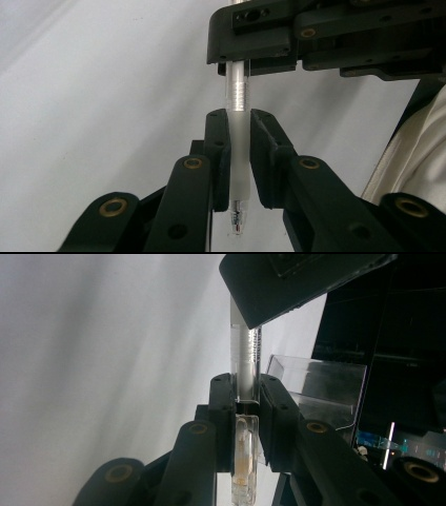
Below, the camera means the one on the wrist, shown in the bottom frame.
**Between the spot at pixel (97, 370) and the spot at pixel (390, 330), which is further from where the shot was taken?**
spot at pixel (390, 330)

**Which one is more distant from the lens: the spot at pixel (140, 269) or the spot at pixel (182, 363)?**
spot at pixel (182, 363)

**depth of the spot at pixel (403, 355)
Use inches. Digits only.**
67.9

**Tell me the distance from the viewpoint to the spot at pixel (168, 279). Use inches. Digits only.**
5.0

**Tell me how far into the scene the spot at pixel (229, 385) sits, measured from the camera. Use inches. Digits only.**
3.6

